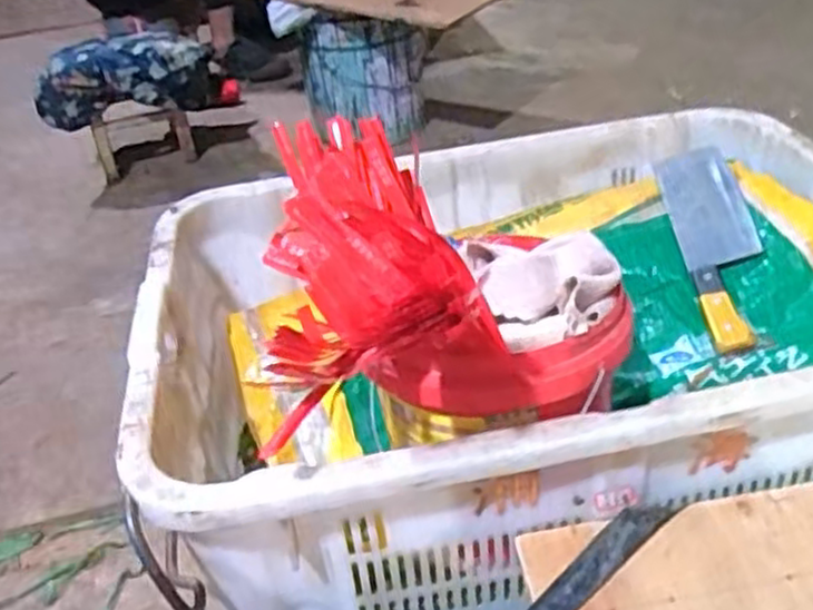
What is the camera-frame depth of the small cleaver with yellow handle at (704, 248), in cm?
77.1
